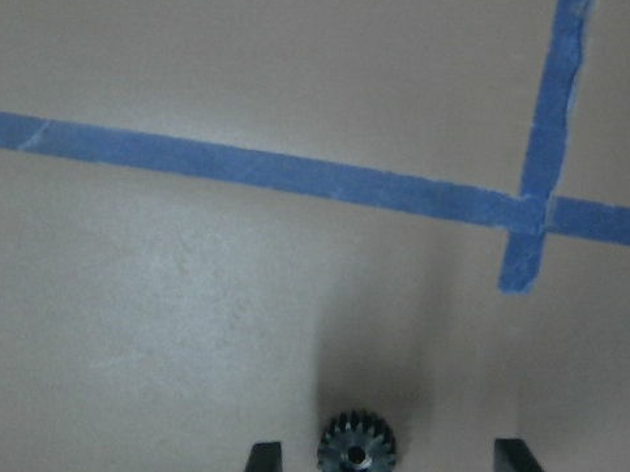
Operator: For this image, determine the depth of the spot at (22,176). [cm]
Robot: About 18.0 centimetres from the camera.
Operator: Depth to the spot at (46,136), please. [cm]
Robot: About 17.7 centimetres.
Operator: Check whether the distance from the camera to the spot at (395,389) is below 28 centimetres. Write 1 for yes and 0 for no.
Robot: 1
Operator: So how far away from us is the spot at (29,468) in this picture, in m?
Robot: Close to 0.191 metres.
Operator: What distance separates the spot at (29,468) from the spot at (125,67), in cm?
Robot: The distance is about 12.6 centimetres.
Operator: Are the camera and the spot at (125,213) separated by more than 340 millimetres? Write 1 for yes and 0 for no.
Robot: 0
